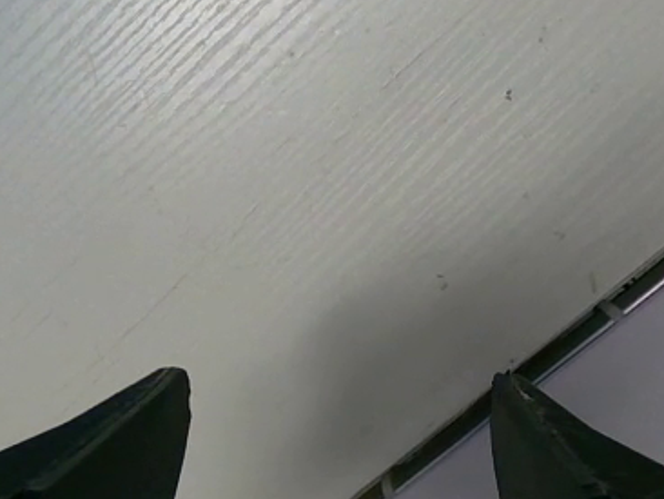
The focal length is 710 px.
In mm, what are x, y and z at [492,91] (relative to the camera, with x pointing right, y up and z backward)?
(47, 46, -209)

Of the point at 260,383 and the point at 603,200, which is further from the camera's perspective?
the point at 260,383

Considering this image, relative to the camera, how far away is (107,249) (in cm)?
22.7

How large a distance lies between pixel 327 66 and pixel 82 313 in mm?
110

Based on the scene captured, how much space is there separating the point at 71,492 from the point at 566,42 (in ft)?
0.58

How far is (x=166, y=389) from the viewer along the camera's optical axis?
13.3 centimetres

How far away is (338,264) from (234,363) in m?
0.05

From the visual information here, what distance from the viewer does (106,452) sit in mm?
103

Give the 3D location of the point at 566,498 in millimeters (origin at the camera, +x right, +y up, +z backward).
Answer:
(31, -32, -89)

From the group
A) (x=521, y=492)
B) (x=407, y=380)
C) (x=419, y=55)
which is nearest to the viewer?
(x=521, y=492)

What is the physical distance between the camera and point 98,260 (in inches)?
8.98

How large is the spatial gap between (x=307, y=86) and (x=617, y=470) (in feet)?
0.50

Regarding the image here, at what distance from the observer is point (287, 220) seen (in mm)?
221

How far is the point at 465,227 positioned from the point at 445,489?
0.09 metres

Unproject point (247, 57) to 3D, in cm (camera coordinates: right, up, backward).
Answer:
(-2.4, 5.5, -21.2)

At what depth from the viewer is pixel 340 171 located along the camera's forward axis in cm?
21.7

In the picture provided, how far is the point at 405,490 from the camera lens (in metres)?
0.24

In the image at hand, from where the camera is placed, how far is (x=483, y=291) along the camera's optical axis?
0.22 metres

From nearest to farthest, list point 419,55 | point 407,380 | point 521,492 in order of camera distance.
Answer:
point 521,492 < point 419,55 < point 407,380

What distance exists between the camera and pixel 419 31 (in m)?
0.21

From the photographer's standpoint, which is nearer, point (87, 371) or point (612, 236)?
point (612, 236)

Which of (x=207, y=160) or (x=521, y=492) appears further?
(x=207, y=160)

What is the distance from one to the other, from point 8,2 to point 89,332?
101mm
